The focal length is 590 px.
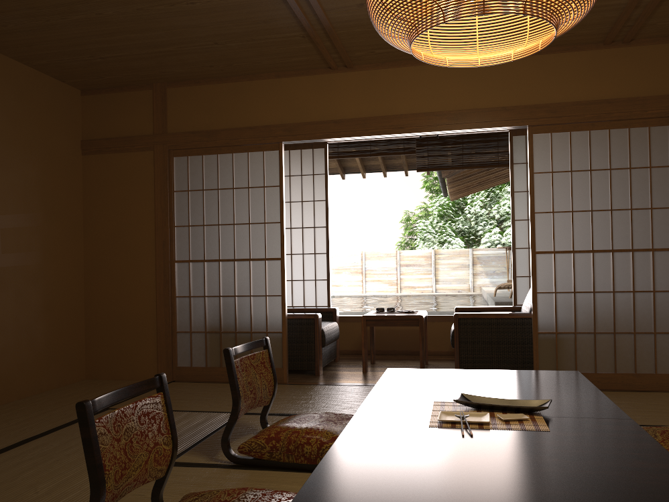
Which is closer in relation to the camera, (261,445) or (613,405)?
(613,405)

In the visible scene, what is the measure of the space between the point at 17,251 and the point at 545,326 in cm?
555

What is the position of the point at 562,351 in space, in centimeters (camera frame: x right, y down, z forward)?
(266, 117, 690)

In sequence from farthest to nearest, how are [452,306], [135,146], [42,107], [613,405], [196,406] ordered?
[452,306] > [135,146] > [42,107] > [196,406] > [613,405]

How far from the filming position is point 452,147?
6225 mm

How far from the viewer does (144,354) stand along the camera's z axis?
16.4 ft

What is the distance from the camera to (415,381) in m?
2.88

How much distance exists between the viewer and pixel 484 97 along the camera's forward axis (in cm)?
447

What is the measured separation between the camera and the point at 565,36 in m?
4.17

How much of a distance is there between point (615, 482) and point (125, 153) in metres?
4.59

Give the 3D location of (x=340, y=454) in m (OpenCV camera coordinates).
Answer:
(0.02, 0.61, 1.77)

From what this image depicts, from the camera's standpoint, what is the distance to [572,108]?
4.32m

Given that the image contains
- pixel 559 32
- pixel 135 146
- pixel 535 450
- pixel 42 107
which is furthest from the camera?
pixel 135 146

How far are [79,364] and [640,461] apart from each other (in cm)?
456

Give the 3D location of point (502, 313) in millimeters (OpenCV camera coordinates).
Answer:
(1343, 499, 4741)

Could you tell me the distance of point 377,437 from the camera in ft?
6.36

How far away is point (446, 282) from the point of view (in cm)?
1213

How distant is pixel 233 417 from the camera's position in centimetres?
279

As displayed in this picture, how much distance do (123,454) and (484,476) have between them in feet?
3.63

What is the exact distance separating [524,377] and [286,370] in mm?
2278

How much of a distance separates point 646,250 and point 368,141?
3.10 meters

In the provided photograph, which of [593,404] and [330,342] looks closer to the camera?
[593,404]
